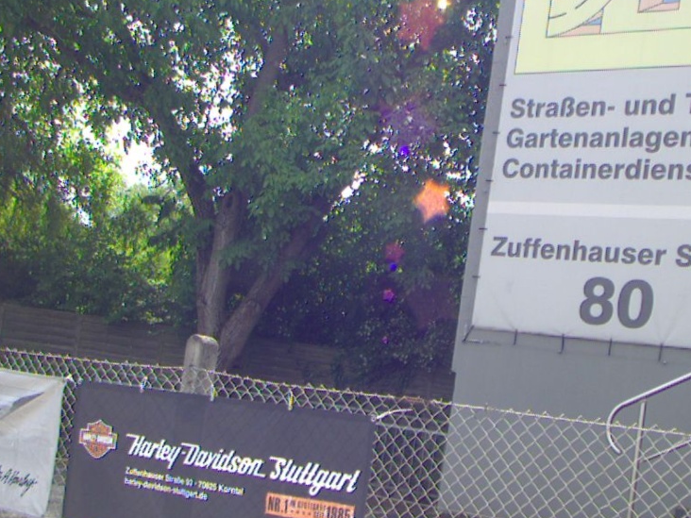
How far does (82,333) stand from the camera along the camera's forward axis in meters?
18.7

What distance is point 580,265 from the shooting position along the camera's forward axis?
368 inches

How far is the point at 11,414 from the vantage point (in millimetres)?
5530

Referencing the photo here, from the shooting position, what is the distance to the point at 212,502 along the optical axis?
4.68 meters

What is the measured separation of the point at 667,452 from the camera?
28.0ft

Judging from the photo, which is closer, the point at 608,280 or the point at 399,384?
the point at 608,280

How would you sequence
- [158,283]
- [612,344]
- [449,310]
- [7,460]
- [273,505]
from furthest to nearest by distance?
[158,283]
[449,310]
[612,344]
[7,460]
[273,505]

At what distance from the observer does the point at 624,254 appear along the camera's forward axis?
9.13 metres

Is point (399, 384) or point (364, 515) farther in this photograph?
point (399, 384)

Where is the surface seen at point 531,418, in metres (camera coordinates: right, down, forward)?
(1.89, 1.55, 9.29)

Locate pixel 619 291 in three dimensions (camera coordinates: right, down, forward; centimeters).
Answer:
(268, 31, 907)

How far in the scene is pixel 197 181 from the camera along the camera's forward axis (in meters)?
17.5

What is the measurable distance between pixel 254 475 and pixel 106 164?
2006 cm

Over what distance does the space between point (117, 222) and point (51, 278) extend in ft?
10.1

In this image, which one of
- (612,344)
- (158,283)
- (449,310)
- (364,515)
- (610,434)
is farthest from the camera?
(158,283)

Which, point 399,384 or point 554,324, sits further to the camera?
point 399,384

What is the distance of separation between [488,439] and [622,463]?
143cm

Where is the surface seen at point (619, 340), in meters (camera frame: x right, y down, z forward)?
(2.67, 0.76, 8.96)

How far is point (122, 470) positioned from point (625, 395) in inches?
216

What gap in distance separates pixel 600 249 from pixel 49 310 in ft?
47.9

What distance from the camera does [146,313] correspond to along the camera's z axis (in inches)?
703

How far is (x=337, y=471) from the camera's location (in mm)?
4336

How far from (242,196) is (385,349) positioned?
143 inches
